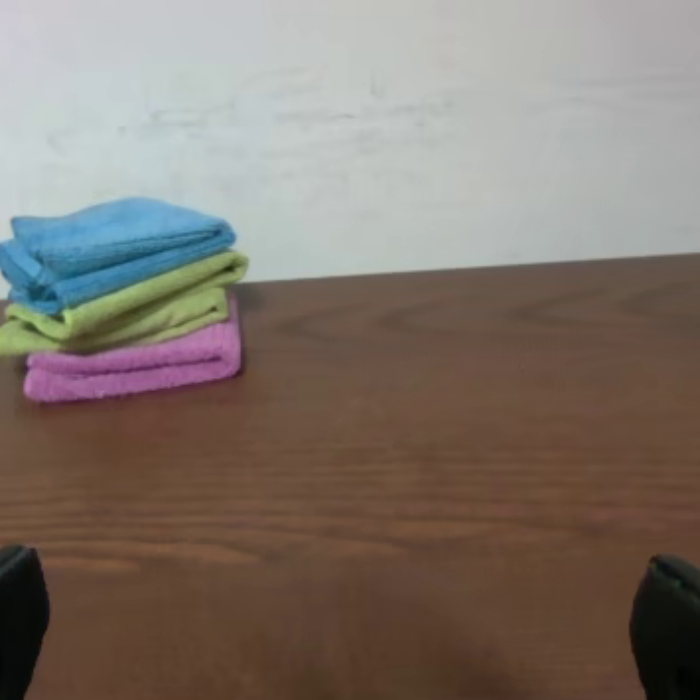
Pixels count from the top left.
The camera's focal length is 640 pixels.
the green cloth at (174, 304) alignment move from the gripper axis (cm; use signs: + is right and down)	-12.1, 10.6
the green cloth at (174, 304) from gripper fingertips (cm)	41.2
